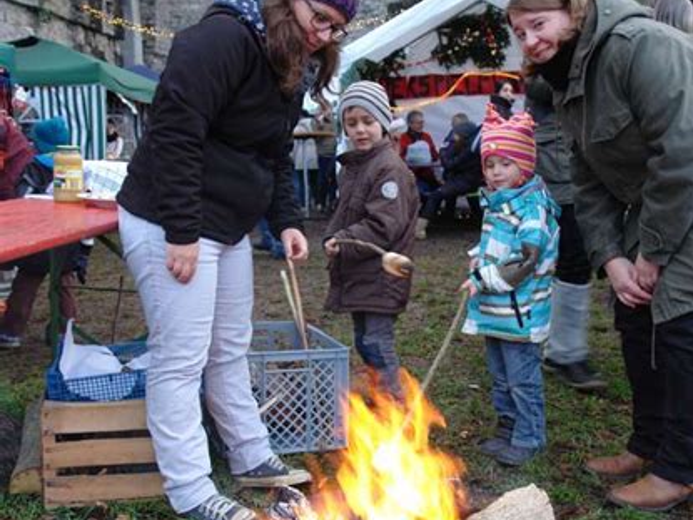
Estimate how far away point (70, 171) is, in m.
4.498
